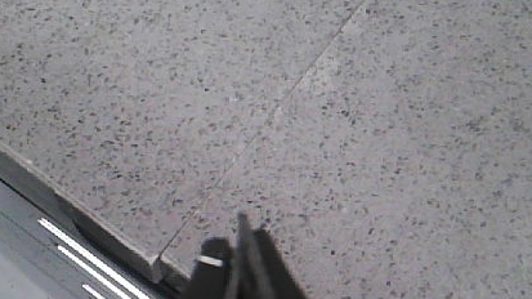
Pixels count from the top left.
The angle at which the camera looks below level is 65°.
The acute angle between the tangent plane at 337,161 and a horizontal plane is 0°.
